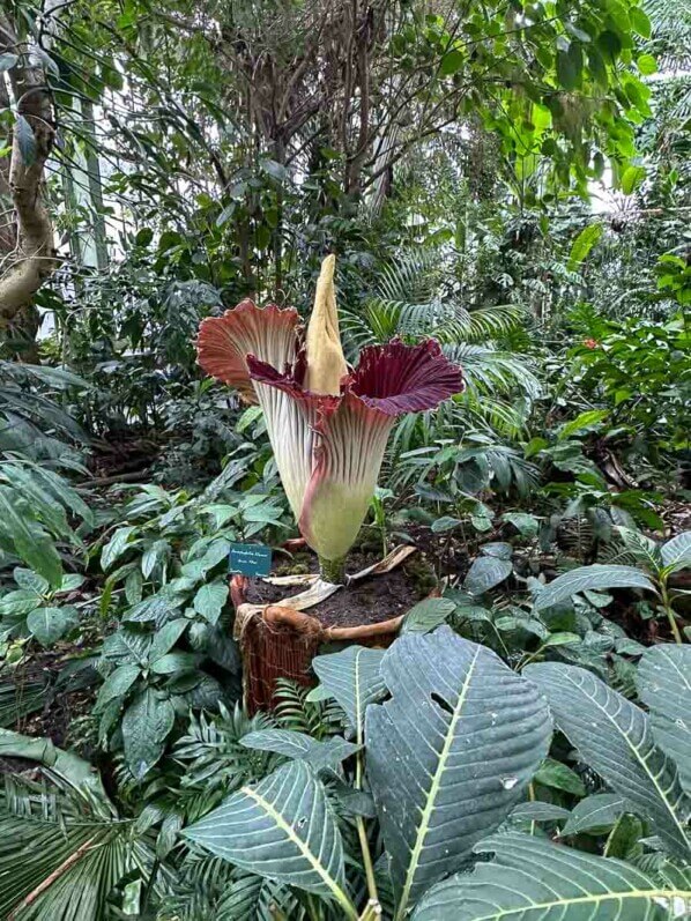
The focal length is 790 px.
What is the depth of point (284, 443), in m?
2.717
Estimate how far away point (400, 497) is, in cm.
369.2
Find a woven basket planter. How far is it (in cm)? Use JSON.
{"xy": [295, 636], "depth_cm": 258.5}
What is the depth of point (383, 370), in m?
2.722
